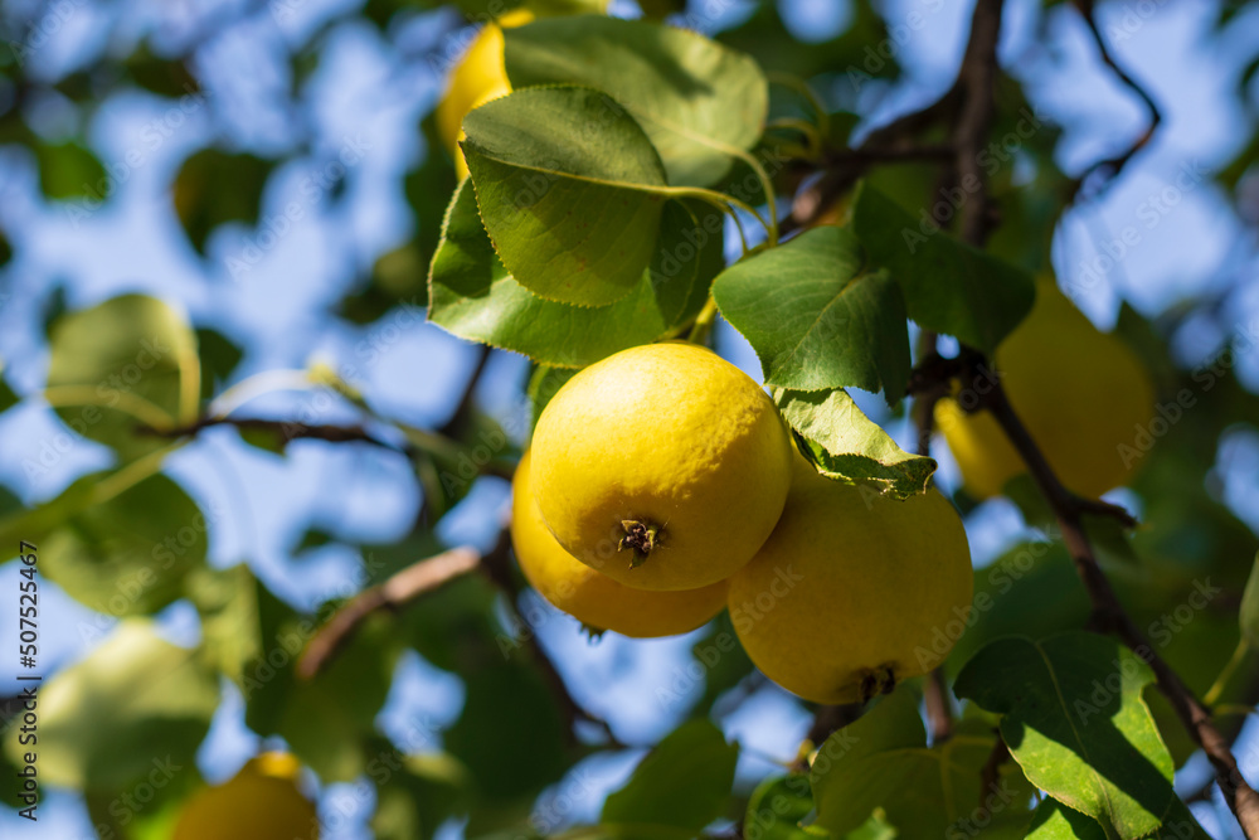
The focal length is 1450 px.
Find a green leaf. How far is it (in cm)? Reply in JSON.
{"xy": [564, 325], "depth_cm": 36.4}
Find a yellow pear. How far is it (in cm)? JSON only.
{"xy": [662, 467], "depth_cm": 30.6}
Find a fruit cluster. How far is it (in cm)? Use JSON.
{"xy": [730, 528], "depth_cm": 31.3}
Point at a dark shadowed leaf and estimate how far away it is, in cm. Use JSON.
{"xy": [567, 190], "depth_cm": 34.1}
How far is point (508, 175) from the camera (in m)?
0.328
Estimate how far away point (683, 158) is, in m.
0.406
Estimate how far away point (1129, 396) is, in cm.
48.6
